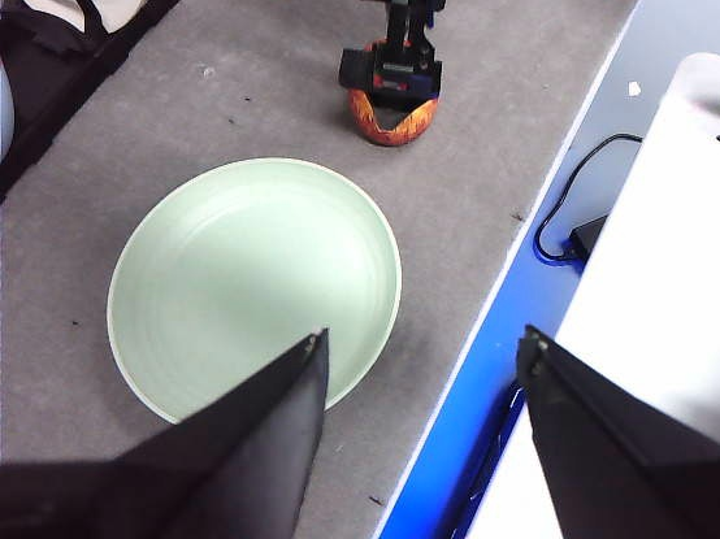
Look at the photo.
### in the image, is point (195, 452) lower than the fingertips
Yes.

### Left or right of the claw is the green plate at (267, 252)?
Going by the photo, left.

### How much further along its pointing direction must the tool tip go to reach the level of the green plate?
29.3 cm or so.

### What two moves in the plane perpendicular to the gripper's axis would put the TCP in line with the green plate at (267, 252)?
It's 11.9 cm to the left and 10.0 cm down.

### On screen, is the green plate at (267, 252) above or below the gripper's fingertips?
The green plate at (267, 252) appears above the gripper's fingertips in the 2D image.

